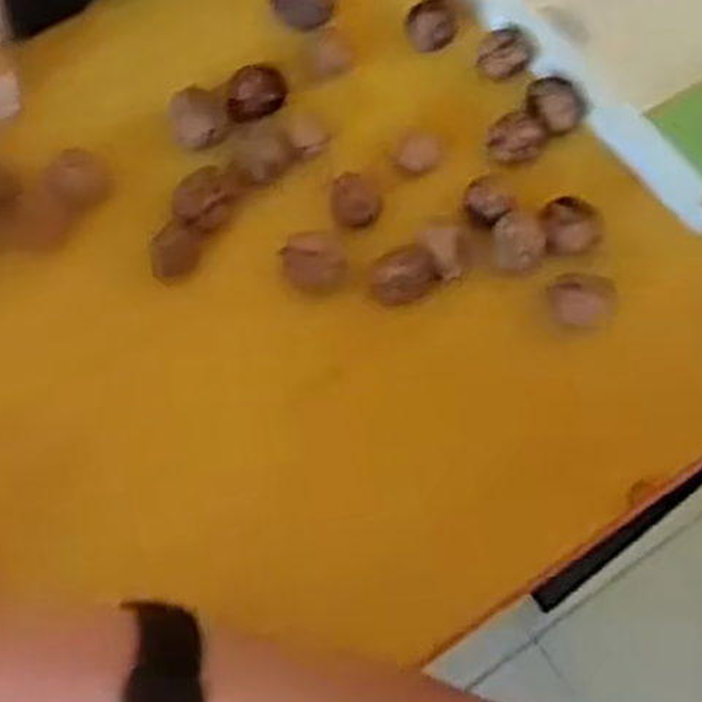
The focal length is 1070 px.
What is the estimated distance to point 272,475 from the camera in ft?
1.861

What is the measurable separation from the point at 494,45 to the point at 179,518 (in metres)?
0.335

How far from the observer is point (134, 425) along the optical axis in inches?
21.66

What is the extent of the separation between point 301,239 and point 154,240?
0.265 feet

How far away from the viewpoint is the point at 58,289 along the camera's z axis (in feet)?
1.866

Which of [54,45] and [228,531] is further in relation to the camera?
[54,45]

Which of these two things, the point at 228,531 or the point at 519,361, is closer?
the point at 228,531

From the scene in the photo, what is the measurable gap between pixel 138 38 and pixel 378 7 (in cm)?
16.0

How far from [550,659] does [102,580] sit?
81.5 centimetres

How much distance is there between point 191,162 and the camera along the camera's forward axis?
1.975ft

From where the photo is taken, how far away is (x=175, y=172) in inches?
23.52

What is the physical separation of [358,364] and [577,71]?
229 mm

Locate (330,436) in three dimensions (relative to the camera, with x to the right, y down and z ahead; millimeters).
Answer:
(-12, 44, 586)

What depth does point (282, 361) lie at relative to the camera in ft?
1.889

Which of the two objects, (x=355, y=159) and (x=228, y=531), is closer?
(x=228, y=531)

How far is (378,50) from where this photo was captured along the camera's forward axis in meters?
0.671

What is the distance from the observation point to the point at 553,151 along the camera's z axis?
2.189ft

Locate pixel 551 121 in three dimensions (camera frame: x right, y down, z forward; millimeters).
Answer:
(120, -138, 639)

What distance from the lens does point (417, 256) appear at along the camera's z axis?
574 millimetres

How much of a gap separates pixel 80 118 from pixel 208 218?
0.105 meters

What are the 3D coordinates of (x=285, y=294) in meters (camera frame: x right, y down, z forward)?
(-0.036, -0.031, 0.584)
